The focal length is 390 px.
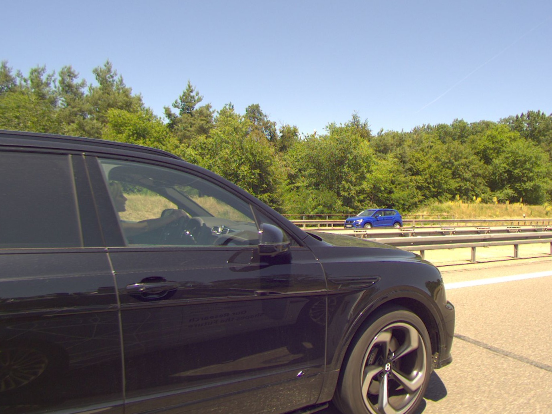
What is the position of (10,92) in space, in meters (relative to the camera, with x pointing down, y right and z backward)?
(-10.35, -24.92, -37.41)

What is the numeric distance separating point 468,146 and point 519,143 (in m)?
8.87

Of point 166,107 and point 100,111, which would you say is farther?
point 166,107

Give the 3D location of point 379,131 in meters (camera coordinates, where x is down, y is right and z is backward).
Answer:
(-12.33, 17.59, -65.85)

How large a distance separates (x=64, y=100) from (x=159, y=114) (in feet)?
37.6

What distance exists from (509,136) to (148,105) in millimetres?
66064

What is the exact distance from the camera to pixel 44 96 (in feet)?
137

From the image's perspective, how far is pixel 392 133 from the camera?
66281mm

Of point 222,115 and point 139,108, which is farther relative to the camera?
point 222,115

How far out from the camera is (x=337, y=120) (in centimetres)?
5368

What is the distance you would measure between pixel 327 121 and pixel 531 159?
38.2 metres

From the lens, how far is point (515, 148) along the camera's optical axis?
6618 cm

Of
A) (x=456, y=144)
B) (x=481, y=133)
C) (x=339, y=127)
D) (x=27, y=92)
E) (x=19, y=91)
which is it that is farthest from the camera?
(x=481, y=133)

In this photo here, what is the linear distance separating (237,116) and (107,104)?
15085 mm

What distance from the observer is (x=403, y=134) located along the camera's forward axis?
64.1m

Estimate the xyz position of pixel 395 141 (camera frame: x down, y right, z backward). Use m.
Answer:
(-10.51, 19.92, -64.92)

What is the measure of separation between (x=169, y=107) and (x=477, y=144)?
2248 inches

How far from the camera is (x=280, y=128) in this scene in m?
76.6

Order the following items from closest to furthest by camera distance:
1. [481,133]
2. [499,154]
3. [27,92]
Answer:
[27,92], [499,154], [481,133]

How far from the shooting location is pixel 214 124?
4261cm

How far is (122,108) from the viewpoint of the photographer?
3956cm

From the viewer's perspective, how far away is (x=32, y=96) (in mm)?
34629

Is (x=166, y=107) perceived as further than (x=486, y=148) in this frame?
No
